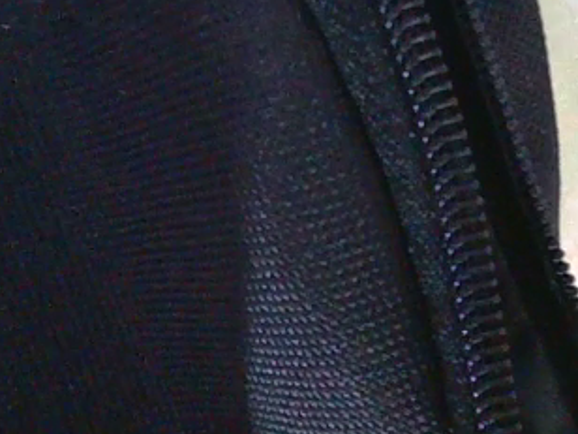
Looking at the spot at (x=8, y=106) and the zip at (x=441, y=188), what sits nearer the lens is the zip at (x=441, y=188).
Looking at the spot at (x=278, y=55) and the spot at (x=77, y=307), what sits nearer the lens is the spot at (x=278, y=55).
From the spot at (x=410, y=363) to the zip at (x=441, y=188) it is 19 mm.
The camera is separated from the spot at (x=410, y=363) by 79 mm.
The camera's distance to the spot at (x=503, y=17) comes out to 85 mm.
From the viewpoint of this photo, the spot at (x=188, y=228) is 97 mm away.
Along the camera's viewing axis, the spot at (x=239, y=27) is 85 mm out.
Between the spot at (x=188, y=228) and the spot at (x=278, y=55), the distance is 27 mm.
